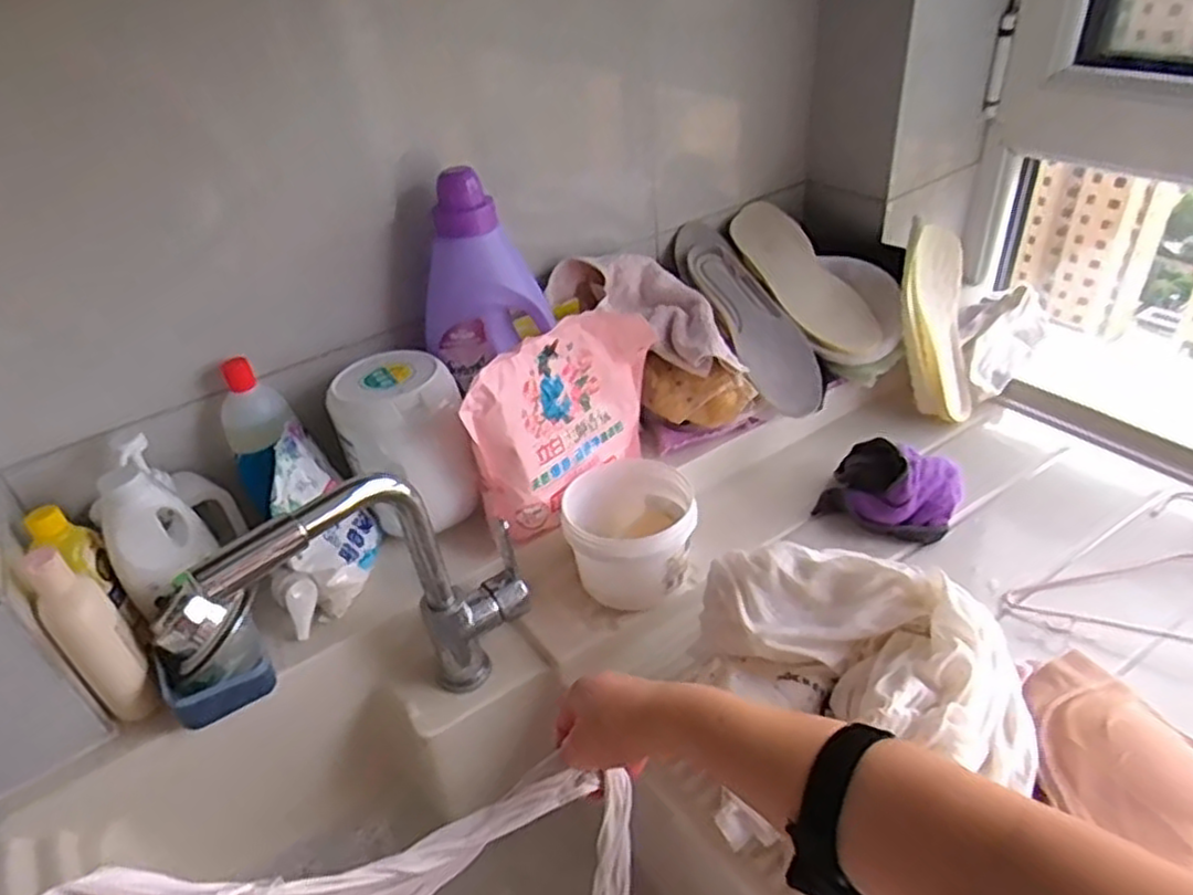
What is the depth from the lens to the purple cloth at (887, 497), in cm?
80.1
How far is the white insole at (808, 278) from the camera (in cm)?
96.1
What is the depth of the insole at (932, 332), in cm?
94.0
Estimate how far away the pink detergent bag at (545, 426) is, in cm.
76.9
